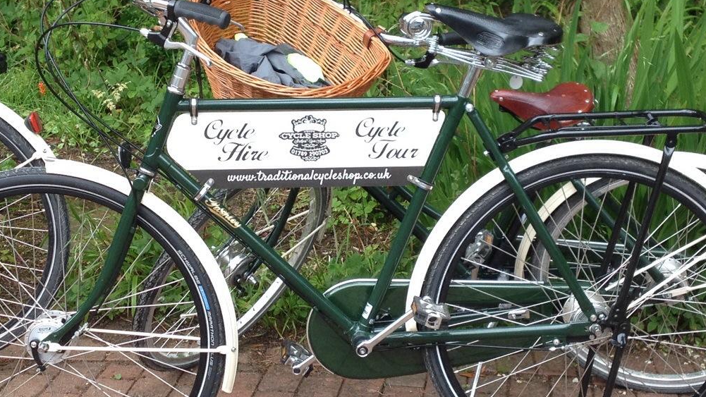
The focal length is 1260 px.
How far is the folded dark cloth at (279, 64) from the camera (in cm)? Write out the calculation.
Opposite edges: (215, 49), (324, 74)
Real size ≈ 30.2 cm
Apparent size = √((324 - 215)² + (74 - 49)²) = 112 px
Depth = focal length · real size / apparent size = 1260 · 30.2 / 112 = 339.8 cm
